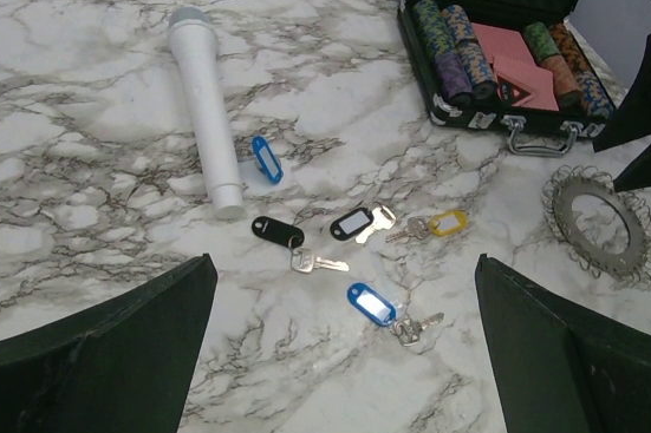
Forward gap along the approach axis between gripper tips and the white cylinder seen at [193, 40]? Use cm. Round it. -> About 33cm
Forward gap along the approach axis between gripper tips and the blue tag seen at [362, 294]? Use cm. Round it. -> About 13cm
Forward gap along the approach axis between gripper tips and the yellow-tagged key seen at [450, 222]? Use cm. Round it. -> About 22cm
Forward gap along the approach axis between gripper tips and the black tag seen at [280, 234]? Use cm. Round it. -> About 17cm
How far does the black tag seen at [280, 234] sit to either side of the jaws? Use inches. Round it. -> Left: 3in
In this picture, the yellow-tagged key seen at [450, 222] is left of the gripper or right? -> Right
